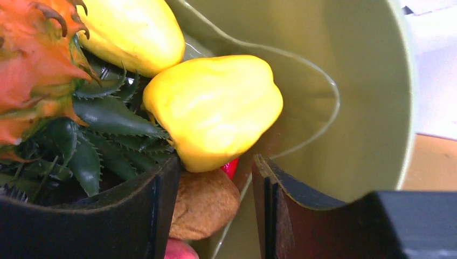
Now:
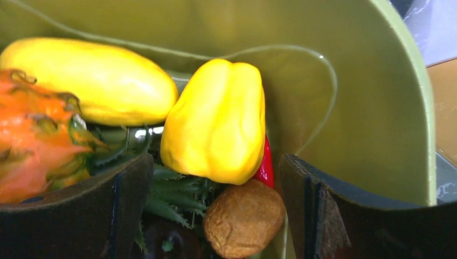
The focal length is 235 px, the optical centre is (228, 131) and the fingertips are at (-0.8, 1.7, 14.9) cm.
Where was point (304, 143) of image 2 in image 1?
[277, 153]
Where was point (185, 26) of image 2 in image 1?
out of view
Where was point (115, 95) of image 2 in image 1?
[122, 27]
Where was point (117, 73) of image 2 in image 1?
[135, 4]
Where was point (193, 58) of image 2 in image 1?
[212, 28]
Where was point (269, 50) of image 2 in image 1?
[290, 58]
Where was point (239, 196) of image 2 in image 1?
[205, 181]
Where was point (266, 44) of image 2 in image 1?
[291, 52]
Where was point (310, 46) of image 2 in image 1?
[328, 71]
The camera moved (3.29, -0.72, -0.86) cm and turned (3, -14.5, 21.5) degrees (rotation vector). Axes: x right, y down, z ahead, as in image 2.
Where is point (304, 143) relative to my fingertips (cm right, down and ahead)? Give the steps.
Match in image 1: (277, 153)
Lens distortion: small
With the camera's turn undone = (277, 153) rotated by (-3, 14.5, -21.5) degrees = (351, 135)
Shift in x = 351 − 304 = 47 px
Pixels from centre = 351 − 228 = 123 px
Depth = (focal length × move right − pixels from centre × move ahead) ÷ shift = (235 × 3.29 − 123 × (-0.86)) ÷ 47 = (773.15 − (-105.78)) ÷ 47 = 878.93 ÷ 47 = 18.7 cm
Right of the camera = (x − centre x) × depth ÷ focal length = (304 − 228) × 18.7 ÷ 235 = 6.0 cm
Down from the camera = (y − centre y) × depth ÷ focal length = (143 − 131) × 18.7 ÷ 235 = 1.0 cm
From the fingertips = (right, down, depth) − fingertips = (6.0, 1.0, 18.7) − (-0.8, 1.7, 14.9) = (6.8, -0.7, 3.8) cm
Is that point where the fingertips would close? no
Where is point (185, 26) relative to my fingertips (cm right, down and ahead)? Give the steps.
Match in image 1: out of view, so can't triangulate
Estimated depth ≈ 15.8 cm
Right of the camera ≈ -3.0 cm
Down from the camera ≈ -7.2 cm
From the fingertips = (right, down, depth) − fingertips = (-3.0, -7.2, 15.8) − (-0.8, 1.7, 14.9) = (-2.2, -8.9, 0.9) cm
Is that point where the fingertips would close? no
